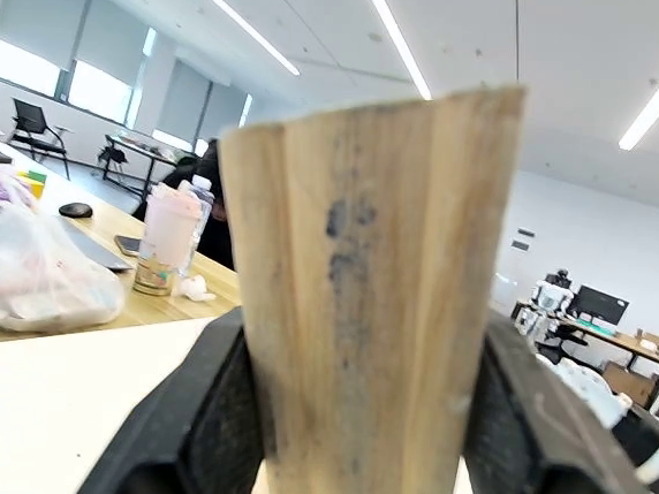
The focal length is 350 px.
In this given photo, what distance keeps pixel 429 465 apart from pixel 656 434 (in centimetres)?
37.9

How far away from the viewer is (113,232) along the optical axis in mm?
897

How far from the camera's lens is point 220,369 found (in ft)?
0.206

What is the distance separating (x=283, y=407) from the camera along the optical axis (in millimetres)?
69

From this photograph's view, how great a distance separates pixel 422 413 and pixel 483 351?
0.017m

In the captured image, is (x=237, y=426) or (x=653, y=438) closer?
(x=237, y=426)

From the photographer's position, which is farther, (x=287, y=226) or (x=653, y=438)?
(x=653, y=438)

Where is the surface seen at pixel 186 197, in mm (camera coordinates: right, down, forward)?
(-255, -87, 652)

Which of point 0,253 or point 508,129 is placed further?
point 0,253

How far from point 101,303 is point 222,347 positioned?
1.662 ft

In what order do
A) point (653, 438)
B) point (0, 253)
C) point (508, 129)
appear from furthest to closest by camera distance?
point (0, 253)
point (653, 438)
point (508, 129)

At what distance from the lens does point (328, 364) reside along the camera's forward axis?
64 mm

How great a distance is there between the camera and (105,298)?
492mm

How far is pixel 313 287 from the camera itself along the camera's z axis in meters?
0.061

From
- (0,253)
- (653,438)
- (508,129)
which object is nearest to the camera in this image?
(508,129)

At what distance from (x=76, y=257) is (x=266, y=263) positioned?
0.541 metres

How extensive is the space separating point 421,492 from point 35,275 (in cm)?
52.4

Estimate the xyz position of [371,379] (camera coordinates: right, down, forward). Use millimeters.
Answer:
(8, 25, 63)

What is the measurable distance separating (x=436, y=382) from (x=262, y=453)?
42 mm

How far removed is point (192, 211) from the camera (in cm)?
65.2

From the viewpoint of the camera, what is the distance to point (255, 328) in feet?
0.222

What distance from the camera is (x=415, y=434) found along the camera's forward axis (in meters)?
0.065

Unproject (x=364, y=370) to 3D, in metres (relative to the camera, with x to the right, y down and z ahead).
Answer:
(0.006, 0.023, 0.062)
